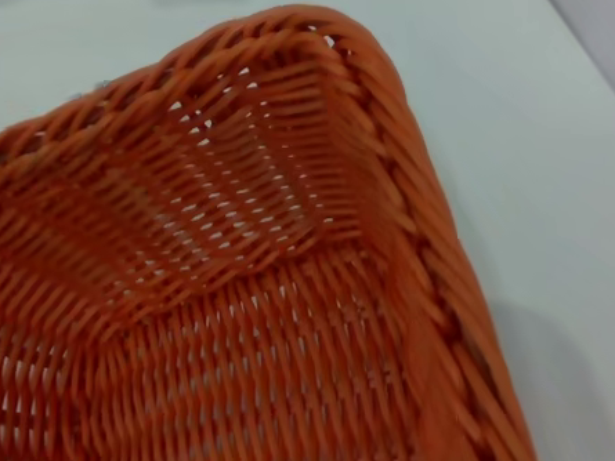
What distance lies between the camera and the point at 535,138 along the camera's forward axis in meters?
0.424

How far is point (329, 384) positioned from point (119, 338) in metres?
0.100

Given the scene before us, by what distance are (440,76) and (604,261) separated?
141 millimetres

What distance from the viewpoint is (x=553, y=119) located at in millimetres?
431

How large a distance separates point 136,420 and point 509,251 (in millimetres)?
181

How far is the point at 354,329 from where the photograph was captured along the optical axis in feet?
1.166

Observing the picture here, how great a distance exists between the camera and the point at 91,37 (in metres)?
0.504

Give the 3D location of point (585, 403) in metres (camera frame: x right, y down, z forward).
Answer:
(0.110, 0.069, 0.339)

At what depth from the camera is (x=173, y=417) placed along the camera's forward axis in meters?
0.346

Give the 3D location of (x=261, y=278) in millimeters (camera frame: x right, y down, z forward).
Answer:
(-21, 22, 380)

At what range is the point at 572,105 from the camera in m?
0.435

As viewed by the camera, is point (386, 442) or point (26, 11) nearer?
point (386, 442)

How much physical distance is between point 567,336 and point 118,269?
194mm

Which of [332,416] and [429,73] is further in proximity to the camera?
[429,73]

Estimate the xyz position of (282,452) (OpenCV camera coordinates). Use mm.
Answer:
(-10, 86, 327)

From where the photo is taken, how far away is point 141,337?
373 millimetres

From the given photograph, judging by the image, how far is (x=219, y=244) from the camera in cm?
36.8

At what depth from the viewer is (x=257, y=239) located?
371mm

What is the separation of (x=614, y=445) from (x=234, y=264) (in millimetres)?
172

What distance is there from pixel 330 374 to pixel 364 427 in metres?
0.026

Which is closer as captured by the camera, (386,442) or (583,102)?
(386,442)
